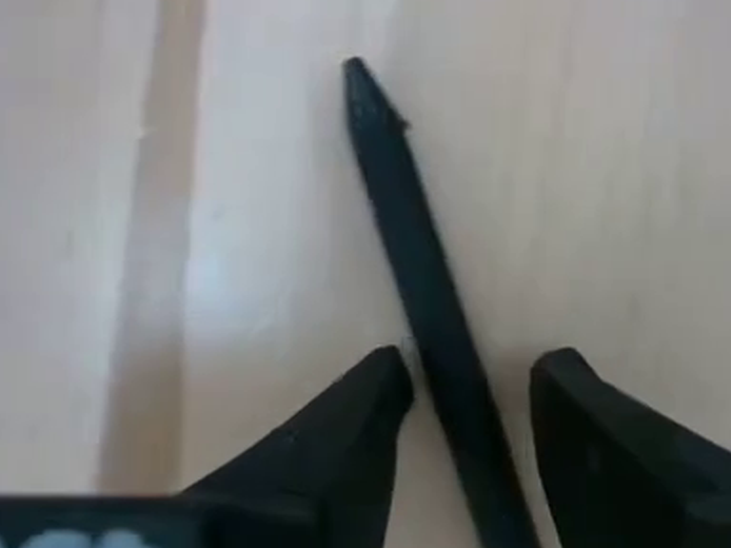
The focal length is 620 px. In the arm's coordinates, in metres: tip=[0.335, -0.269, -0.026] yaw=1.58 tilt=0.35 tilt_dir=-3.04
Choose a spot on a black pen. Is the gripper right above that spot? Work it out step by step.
Black pen: at (414, 269)
Spot straight below the gripper: (464, 381)
Offset right in the picture ≈ -0.010 m
Offset up in the picture ≈ 0.020 m
Picture right, in the arm's axes = (cos(yaw), sin(yaw)) = (cos(1.58), sin(1.58)) = (-0.009, 1.000)
Picture up, in the arm's axes = (-sin(yaw), cos(yaw)) = (-1.000, -0.009)
Move = offset right · picture right + offset up · picture up = -0.010 · (-0.009, 1.000) + 0.020 · (-1.000, -0.009) = (-0.020, -0.010) m
Goal = tip + move = (0.335, -0.269) + (-0.020, -0.010) = (0.315, -0.279) m
Length of the move = √((-0.020)² + (-0.010)²) = 0.022 m
Lined up (within 0.02 m)? 0.022 ≥ 0.02, so no
